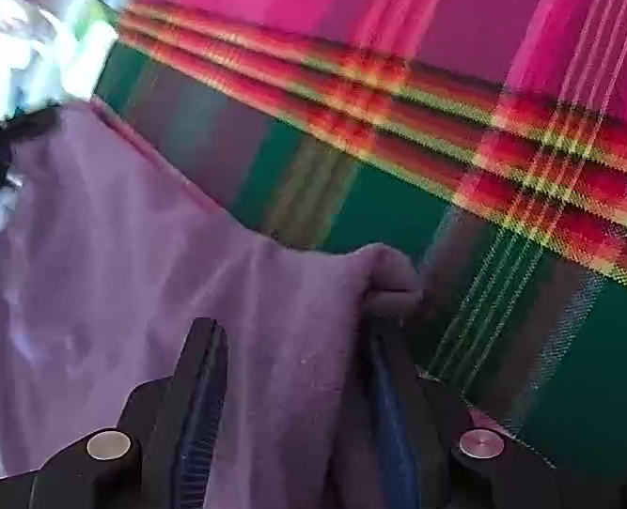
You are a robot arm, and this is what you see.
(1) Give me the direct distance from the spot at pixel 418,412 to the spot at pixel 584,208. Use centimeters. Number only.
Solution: 5.5
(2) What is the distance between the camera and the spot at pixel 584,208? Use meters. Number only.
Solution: 0.110
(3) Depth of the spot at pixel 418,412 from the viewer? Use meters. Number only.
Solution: 0.093
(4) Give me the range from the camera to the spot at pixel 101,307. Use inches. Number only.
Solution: 9.0
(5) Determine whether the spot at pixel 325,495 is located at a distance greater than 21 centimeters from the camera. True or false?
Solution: false
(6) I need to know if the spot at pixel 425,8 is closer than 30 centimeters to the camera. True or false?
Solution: true
